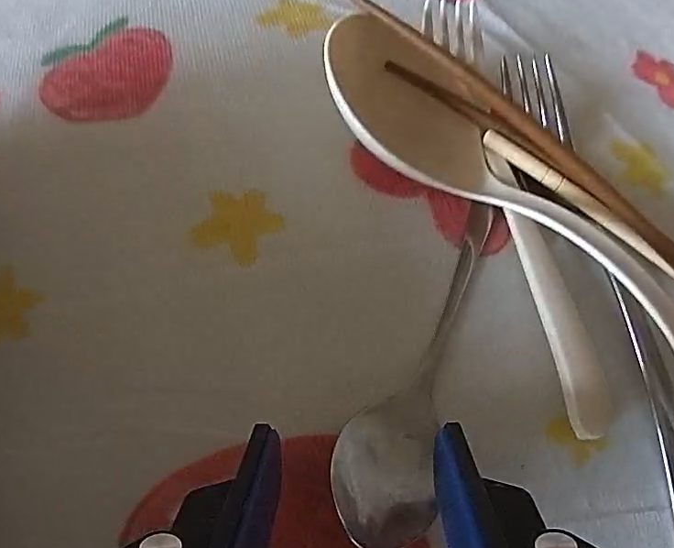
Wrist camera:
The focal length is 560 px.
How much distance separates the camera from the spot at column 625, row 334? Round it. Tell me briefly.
16cm.
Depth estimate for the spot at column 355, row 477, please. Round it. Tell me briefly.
Around 12cm.
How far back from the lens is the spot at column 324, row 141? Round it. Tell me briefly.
I'd say 17cm.
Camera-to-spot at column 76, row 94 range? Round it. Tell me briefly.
17cm, roughly.
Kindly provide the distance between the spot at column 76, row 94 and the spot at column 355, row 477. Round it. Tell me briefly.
Straight line: 15cm.
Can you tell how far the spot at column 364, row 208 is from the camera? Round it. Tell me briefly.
That's 16cm.
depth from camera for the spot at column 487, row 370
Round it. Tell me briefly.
About 15cm from the camera.
